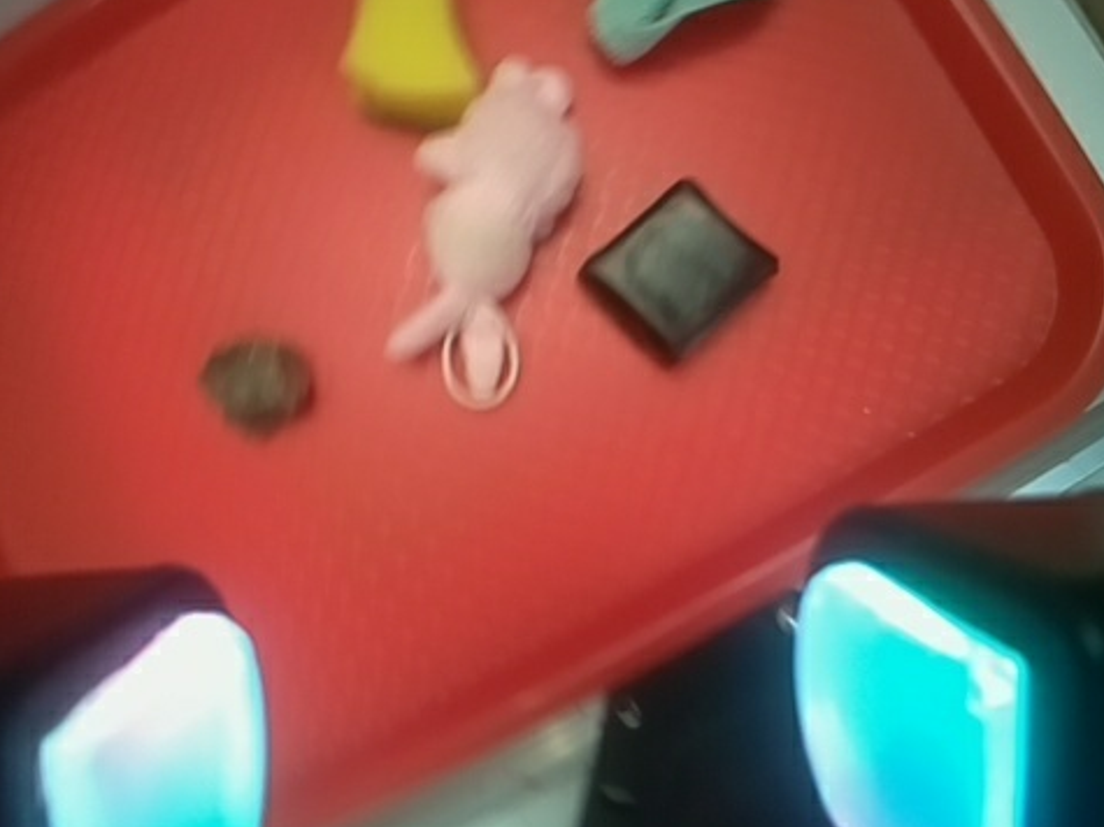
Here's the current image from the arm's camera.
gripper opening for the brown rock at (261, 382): 32 millimetres
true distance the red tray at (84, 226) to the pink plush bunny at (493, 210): 155 millimetres
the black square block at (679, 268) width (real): 46 millimetres
